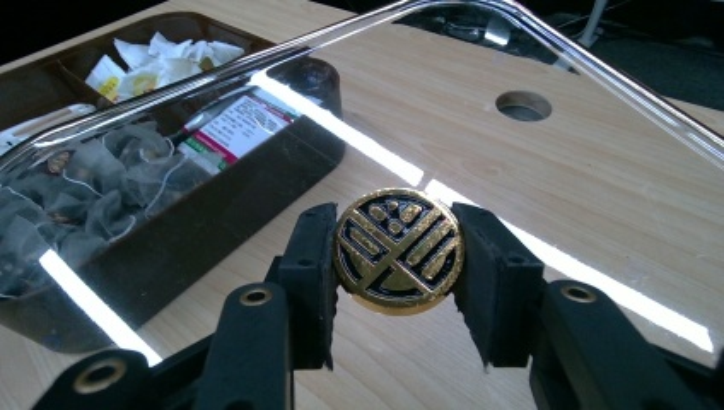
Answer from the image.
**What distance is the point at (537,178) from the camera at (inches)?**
11.2 inches

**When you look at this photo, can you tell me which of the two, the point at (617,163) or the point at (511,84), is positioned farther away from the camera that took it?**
The point at (511,84)

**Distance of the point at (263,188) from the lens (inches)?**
9.7 inches

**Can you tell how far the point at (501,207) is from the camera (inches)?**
10.5 inches

